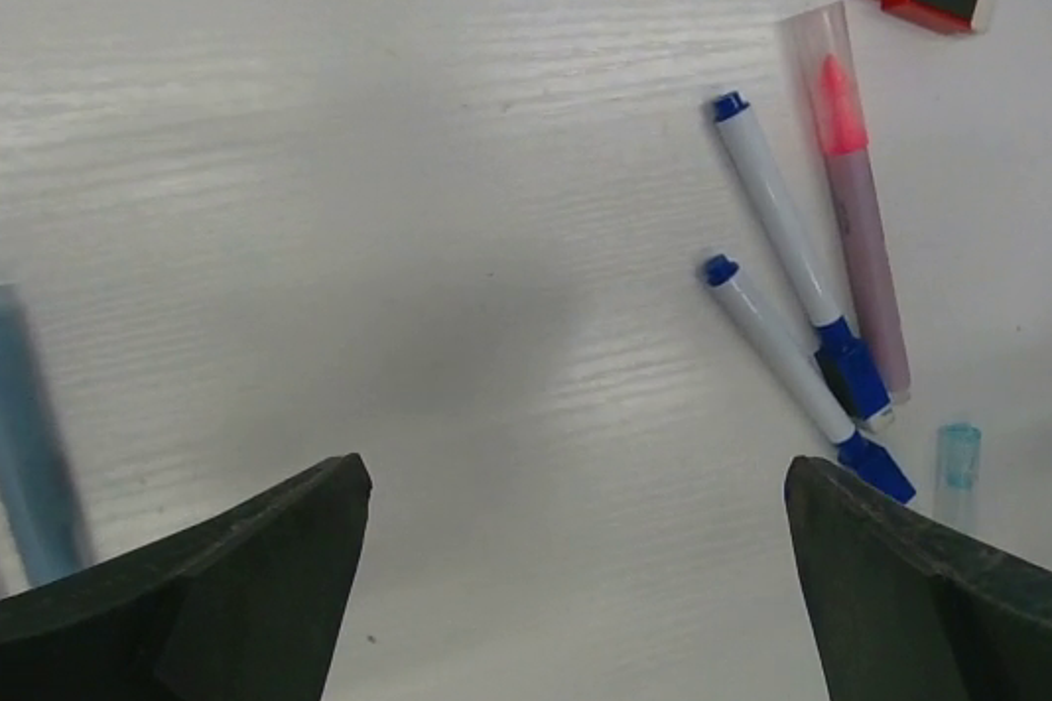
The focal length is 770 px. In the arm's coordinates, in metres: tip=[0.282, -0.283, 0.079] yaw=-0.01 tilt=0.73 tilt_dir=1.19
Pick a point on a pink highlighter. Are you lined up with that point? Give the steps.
Pink highlighter: at (818, 36)
Spot straight below the gripper: (510, 397)
Error right in the picture ≈ 0.084 m
Error up in the picture ≈ 0.095 m
Picture right, in the arm's axes = (cos(yaw), sin(yaw)) = (cos(-0.01), sin(-0.01)) = (1.000, -0.010)
Picture up, in the arm's axes = (-sin(yaw), cos(yaw)) = (0.010, 1.000)
Move = error right × picture right + error up × picture up = 0.084 × (1.000, -0.010) + 0.095 × (0.010, 1.000) = (0.085, 0.094) m
New position = tip + move = (0.282, -0.283) + (0.085, 0.094) = (0.367, -0.189) m
Length of the move = √(0.085² + 0.094²) = 0.127 m
Lined up (within 0.02 m)? 0.127 ≥ 0.02, so no
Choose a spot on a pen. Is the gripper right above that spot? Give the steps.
Pen: at (852, 377)
Spot straight below the gripper: (510, 397)
Error right in the picture ≈ 0.101 m
Error up in the picture ≈ 0.001 m
Picture right, in the arm's axes = (cos(yaw), sin(yaw)) = (cos(-0.01), sin(-0.01)) = (1.000, -0.010)
Picture up, in the arm's axes = (-sin(yaw), cos(yaw)) = (0.010, 1.000)
Move = error right × picture right + error up × picture up = 0.101 × (1.000, -0.010) + 0.001 × (0.010, 1.000) = (0.101, 0.000) m
New position = tip + move = (0.282, -0.283) + (0.101, 0.000) = (0.383, -0.283) m
Length of the move = √(0.101² + 0.000²) = 0.101 m
Lined up (within 0.02 m)? 0.101 ≥ 0.02, so no
